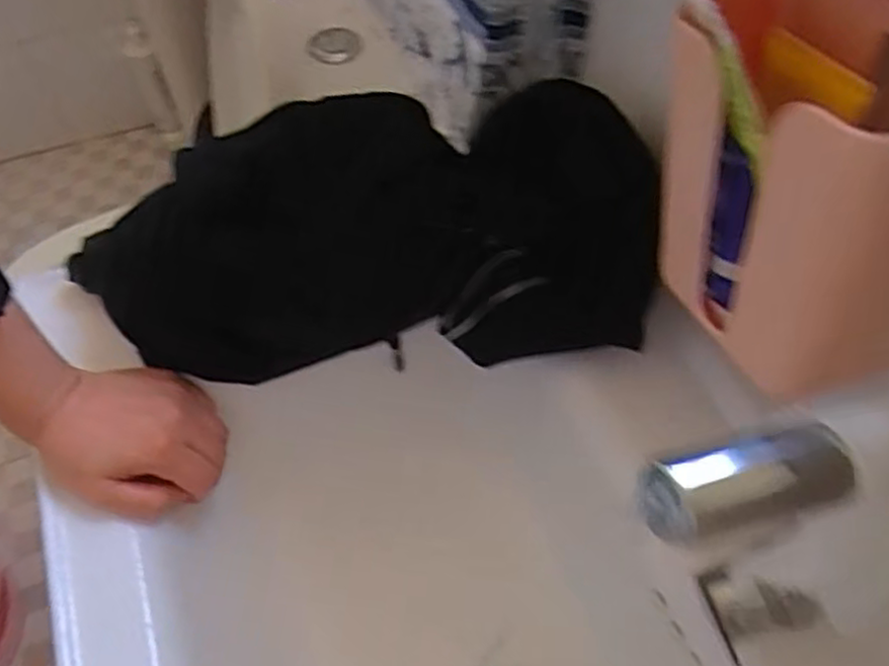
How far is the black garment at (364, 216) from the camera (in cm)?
49.7
